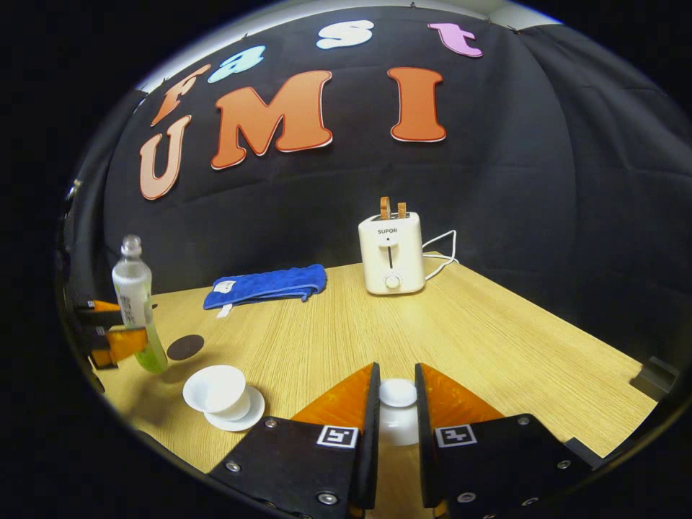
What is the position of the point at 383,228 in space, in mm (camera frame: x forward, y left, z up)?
(429, -69, 68)

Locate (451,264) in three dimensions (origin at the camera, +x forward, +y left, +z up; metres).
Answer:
(0.606, -0.298, -0.014)

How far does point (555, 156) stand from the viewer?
43.0cm

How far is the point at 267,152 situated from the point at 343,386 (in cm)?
66.2

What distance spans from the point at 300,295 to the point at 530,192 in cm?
76.6

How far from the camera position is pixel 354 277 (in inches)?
24.14

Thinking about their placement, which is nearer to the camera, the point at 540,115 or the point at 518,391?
the point at 518,391

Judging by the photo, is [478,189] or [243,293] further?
[478,189]

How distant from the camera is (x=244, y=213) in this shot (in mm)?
626

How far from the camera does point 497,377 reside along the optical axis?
181mm

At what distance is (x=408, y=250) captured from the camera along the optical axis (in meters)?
0.43

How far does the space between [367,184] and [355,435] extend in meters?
0.65

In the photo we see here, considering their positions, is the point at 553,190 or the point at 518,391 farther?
the point at 553,190

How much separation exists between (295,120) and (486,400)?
76.6 centimetres

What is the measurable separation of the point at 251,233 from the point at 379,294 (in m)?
0.43

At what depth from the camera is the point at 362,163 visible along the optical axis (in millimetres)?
605

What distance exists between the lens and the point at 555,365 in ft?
0.51

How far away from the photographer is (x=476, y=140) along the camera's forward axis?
0.58m

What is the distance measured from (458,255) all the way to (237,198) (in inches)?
29.43

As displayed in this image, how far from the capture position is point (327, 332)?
360 millimetres

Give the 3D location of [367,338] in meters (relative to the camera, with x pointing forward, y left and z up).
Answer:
(0.326, -0.028, -0.134)
